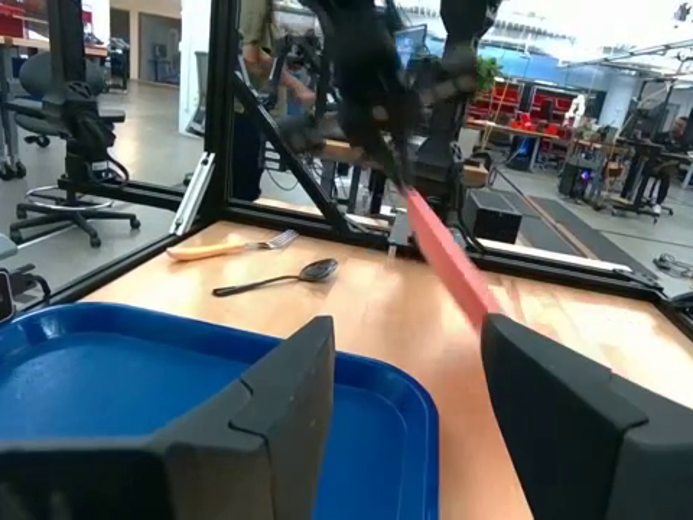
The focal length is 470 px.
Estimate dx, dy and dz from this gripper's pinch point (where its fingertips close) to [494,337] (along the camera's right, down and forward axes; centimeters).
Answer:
(1.7, -0.1, -0.5)

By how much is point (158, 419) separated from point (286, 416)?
0.295 m

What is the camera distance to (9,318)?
1.312ft

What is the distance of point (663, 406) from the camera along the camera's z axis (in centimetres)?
6.3

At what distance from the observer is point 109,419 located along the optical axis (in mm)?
311

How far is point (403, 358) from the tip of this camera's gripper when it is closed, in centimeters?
35.7

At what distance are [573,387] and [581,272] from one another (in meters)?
0.776

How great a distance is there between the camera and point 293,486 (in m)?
0.070

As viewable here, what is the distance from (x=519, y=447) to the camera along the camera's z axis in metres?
0.093

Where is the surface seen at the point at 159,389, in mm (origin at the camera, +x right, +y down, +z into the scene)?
(-136, 94, 347)

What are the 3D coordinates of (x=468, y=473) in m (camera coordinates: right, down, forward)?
(0.085, 0.148, 0.321)

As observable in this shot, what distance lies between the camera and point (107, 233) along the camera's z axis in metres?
2.834

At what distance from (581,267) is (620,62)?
5144 mm

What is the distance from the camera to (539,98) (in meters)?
4.964

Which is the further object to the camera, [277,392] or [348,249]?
[348,249]

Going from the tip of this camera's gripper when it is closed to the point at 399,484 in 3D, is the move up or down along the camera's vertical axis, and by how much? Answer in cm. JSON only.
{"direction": "down", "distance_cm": 12.6}

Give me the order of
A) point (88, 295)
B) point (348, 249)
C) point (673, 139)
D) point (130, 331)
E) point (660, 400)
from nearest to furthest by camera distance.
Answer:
point (660, 400) → point (130, 331) → point (88, 295) → point (348, 249) → point (673, 139)

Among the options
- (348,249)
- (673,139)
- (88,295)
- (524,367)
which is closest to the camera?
(524,367)

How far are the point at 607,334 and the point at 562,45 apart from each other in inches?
205.12

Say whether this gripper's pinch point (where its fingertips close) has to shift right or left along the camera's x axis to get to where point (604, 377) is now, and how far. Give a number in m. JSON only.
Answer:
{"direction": "right", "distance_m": 0.025}

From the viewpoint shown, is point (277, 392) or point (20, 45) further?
point (20, 45)

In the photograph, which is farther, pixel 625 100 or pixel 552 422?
pixel 625 100

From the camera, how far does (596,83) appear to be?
4.859m

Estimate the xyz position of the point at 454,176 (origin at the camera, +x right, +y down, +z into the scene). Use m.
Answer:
(0.161, -0.124, 0.690)

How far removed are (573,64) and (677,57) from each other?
101.2 cm

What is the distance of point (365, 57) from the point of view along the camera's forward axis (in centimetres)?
37.4

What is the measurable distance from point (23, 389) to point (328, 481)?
222 mm
